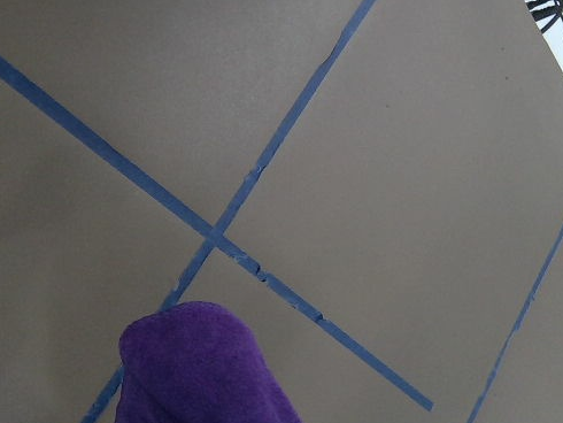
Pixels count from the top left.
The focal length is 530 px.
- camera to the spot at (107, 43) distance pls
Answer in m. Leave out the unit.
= 0.327
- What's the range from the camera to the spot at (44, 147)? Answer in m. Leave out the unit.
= 0.313
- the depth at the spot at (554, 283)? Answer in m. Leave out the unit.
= 0.669
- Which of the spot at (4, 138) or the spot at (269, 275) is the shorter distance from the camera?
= spot at (4, 138)
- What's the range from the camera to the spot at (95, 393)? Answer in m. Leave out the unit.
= 0.350
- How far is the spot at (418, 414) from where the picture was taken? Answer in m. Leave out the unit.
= 0.547
